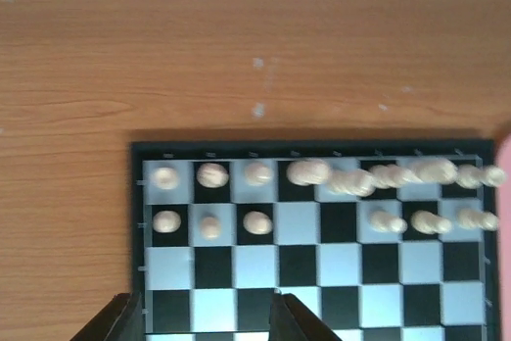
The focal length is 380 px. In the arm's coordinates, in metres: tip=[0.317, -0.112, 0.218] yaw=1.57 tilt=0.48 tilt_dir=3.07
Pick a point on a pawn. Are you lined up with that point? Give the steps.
Pawn: at (469, 218)
Where the gripper would land: (197, 236)
Error right in the image ≈ 0.201 m
Error up in the image ≈ 0.014 m
Image right, in the arm's axes = (cos(yaw), sin(yaw)) = (cos(1.57), sin(1.57)) = (0.001, 1.000)
Image up, in the arm's axes = (-sin(yaw), cos(yaw)) = (-1.000, 0.001)
Move = error right · image right + error up · image up = 0.201 · (0.001, 1.000) + 0.014 · (-1.000, 0.001) = (-0.014, 0.201) m
Goal = tip + move = (0.317, -0.112) + (-0.014, 0.201) = (0.303, 0.089) m
Distance to move = √((-0.014)² + 0.201²) = 0.201 m
Lined up (within 0.02 m)? 0.201 ≥ 0.02, so no
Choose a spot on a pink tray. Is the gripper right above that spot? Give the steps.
Pink tray: at (508, 157)
Where the gripper would land: (197, 236)
Error right in the image ≈ 0.249 m
Error up in the image ≈ 0.061 m
Image right, in the arm's axes = (cos(yaw), sin(yaw)) = (cos(1.57), sin(1.57)) = (0.001, 1.000)
Image up, in the arm's axes = (-sin(yaw), cos(yaw)) = (-1.000, 0.001)
Move = error right · image right + error up · image up = 0.249 · (0.001, 1.000) + 0.061 · (-1.000, 0.001) = (-0.061, 0.249) m
Goal = tip + move = (0.317, -0.112) + (-0.061, 0.249) = (0.256, 0.137) m
Distance to move = √((-0.061)² + 0.249²) = 0.256 m
Lined up (within 0.02 m)? 0.256 ≥ 0.02, so no
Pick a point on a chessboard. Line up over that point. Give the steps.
Chessboard: at (408, 296)
Where the gripper would land: (197, 236)
Error right in the image ≈ 0.159 m
Error up in the image ≈ -0.045 m
Image right, in the arm's axes = (cos(yaw), sin(yaw)) = (cos(1.57), sin(1.57)) = (0.001, 1.000)
Image up, in the arm's axes = (-sin(yaw), cos(yaw)) = (-1.000, 0.001)
Move = error right · image right + error up · image up = 0.159 · (0.001, 1.000) + (-0.045) · (-1.000, 0.001) = (0.045, 0.159) m
Goal = tip + move = (0.317, -0.112) + (0.045, 0.159) = (0.362, 0.047) m
Distance to move = √(0.045² + 0.159²) = 0.165 m
Lined up to begin with (within 0.02 m)? 0.165 ≥ 0.02, so no
